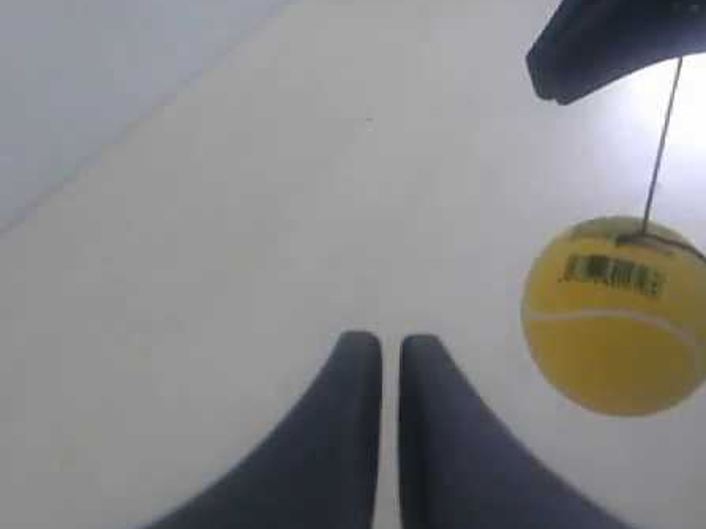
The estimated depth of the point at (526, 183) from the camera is 52.3 centimetres.
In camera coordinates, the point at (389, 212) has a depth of 50.9 centimetres.
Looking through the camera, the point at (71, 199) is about 54.9 centimetres away.
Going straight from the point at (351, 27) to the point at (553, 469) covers 50.9 centimetres.
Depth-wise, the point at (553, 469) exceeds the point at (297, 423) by 26.6 centimetres.
